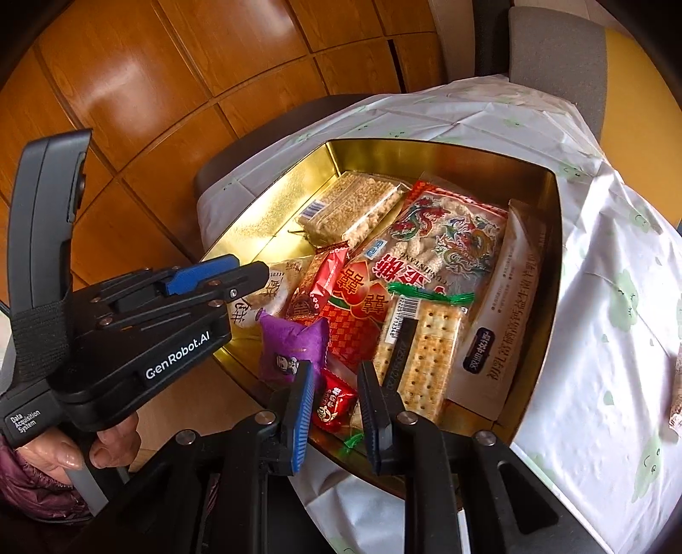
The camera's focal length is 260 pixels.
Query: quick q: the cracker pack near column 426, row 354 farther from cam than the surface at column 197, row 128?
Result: No
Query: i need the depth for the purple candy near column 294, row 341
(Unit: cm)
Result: 16 cm
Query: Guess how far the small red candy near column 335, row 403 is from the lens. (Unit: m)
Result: 0.15 m
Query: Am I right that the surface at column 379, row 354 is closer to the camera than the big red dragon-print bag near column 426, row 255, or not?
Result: Yes
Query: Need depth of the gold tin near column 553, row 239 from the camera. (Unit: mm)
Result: 138 mm
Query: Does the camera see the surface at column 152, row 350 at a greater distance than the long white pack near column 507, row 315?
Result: No
